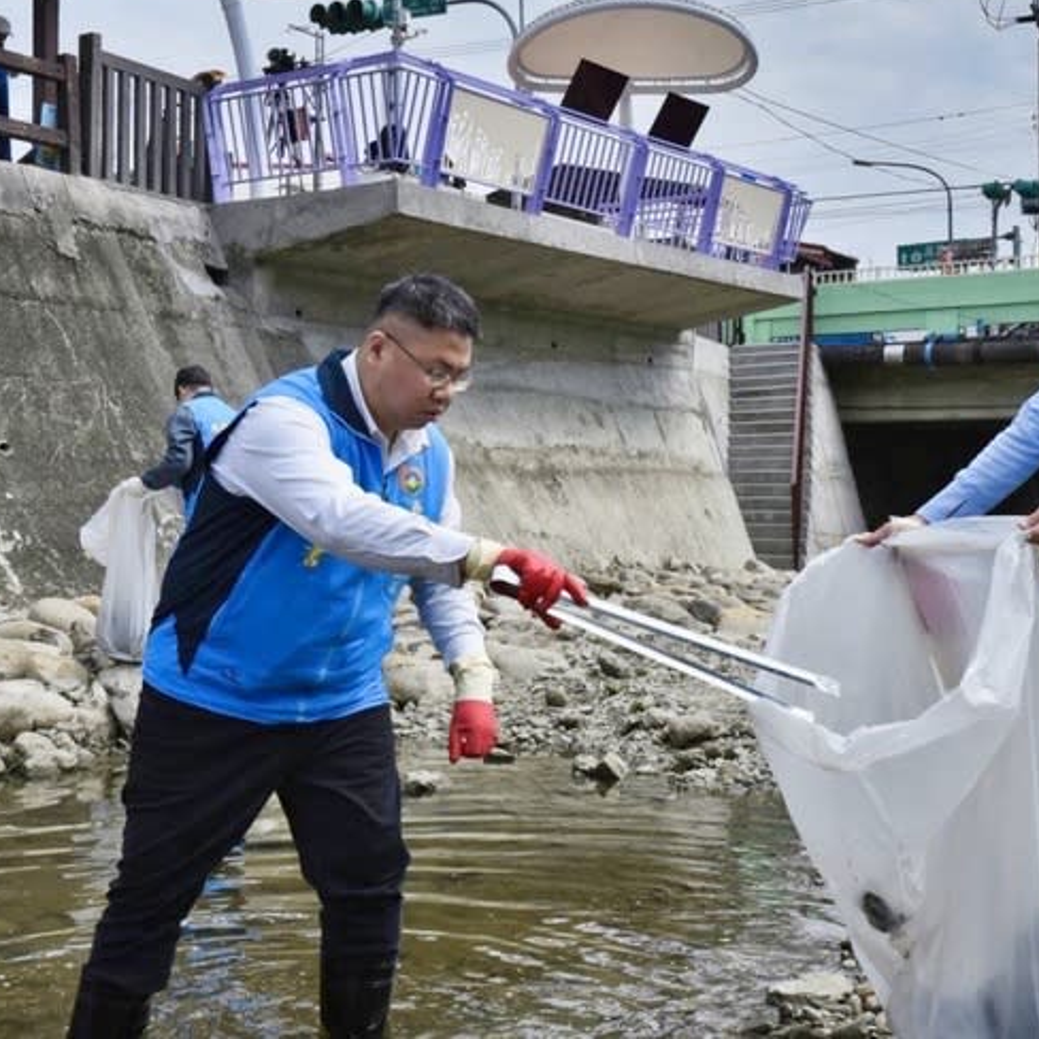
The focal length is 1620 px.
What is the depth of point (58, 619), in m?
8.99
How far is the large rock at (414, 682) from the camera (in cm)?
889.8
